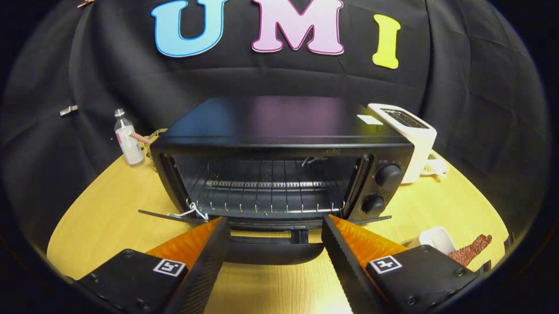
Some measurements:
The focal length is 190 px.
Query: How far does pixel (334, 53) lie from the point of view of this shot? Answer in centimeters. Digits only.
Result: 60.6
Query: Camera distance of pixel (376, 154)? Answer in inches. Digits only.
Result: 7.8
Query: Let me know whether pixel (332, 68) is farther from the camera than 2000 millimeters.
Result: No.
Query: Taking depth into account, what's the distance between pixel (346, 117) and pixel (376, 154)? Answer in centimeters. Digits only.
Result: 9.2
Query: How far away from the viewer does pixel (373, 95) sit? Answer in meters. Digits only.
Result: 0.726
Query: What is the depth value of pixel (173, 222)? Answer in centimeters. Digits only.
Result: 28.7
